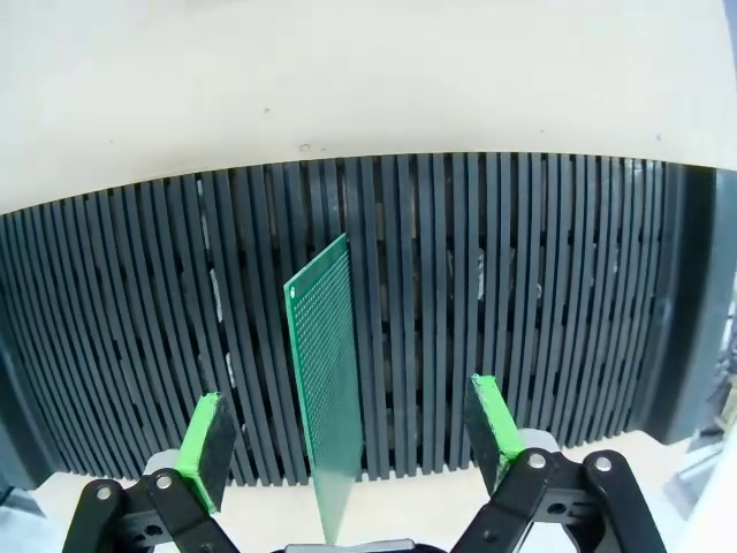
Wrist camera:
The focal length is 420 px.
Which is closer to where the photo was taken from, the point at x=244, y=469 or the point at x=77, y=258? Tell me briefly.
The point at x=77, y=258 is the nearer one.
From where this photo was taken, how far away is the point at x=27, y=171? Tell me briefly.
It's about 0.178 m away.
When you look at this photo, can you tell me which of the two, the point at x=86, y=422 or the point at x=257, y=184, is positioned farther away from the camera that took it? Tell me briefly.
The point at x=86, y=422, it's more distant.
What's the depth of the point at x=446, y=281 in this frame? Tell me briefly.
0.196 m or so.
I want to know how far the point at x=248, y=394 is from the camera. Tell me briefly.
The camera is 0.204 m from the point at x=248, y=394.
